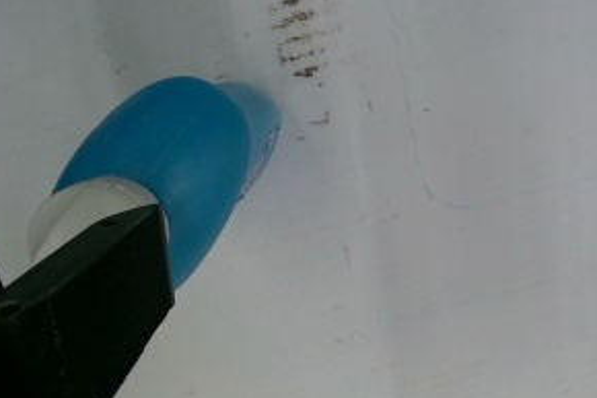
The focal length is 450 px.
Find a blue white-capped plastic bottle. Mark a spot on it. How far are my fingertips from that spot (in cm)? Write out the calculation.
Where the fingertips would meet: at (380, 219), depth ~ 11.2 cm
Blue white-capped plastic bottle: at (178, 151), depth ~ 13.7 cm
Forward = object depth - fingertip depth = 13.7 - 11.2 = 2.5 cm
Right of the fingertips ~ -6.0 cm
Down from the fingertips ~ -1.9 cm
Distance = sqrt(forward**2 + right**2 + down**2) = sqrt(2.5**2 + (-6.0)**2 + (-1.9)**2) = 6.8 cm
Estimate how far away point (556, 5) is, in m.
0.298
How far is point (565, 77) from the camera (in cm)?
30.8
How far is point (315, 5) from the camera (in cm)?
28.7
